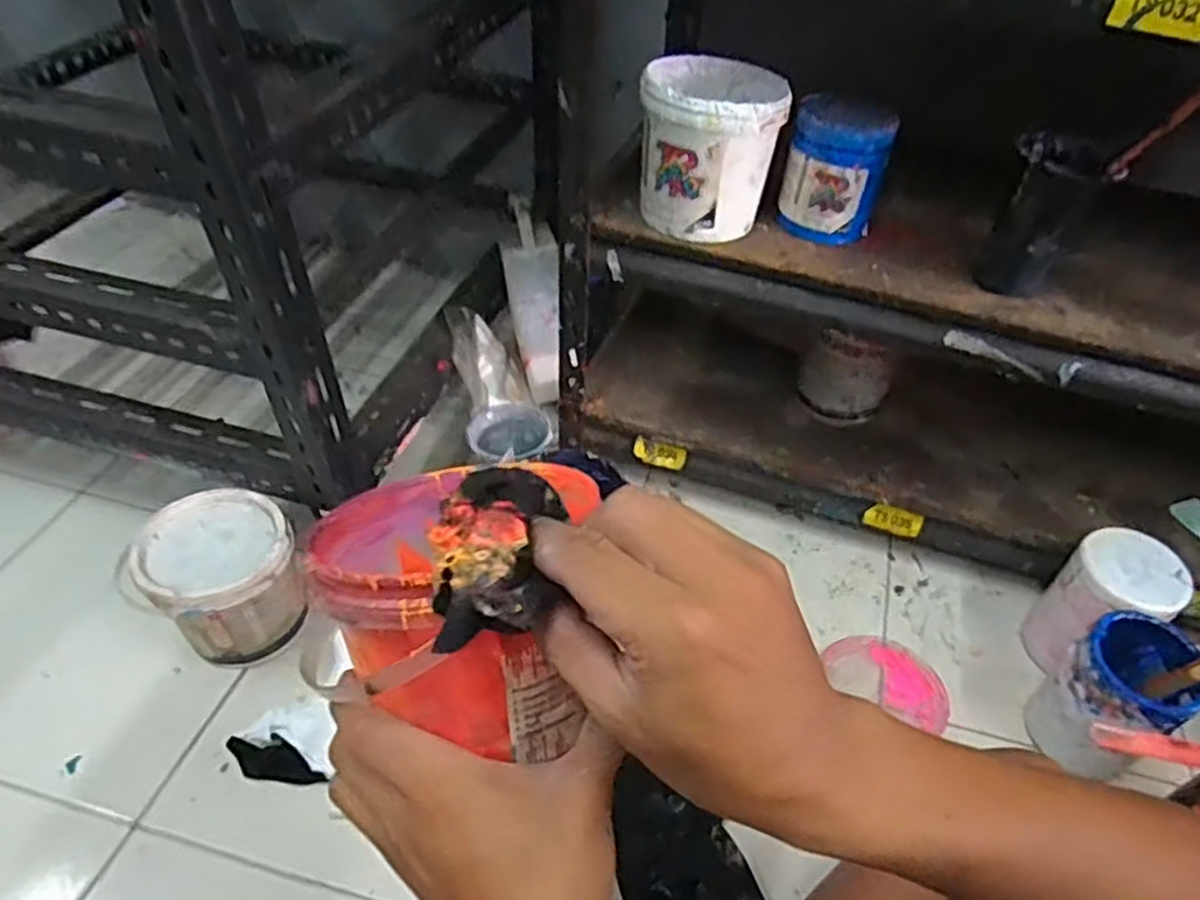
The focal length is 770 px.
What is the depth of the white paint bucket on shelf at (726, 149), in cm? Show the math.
Edge pixels: (716, 56), (716, 243)
Physical size ~ 17.1 cm
Size in pixels = 243 - 56 = 187 px
Distance from the camera = focal length * physical size / size in pixels = 770 * 17.1 / 187 = 70.4 cm
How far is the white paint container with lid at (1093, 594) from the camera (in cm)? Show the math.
Edge pixels: (1019, 635), (1185, 564)
Physical size ~ 18.2 cm
Size in pixels = sqrt((1185 - 1019)**2 + (635 - 564)**2) = 181 px
Distance from the camera = focal length * physical size / size in pixels = 770 * 18.2 / 181 = 77.4 cm
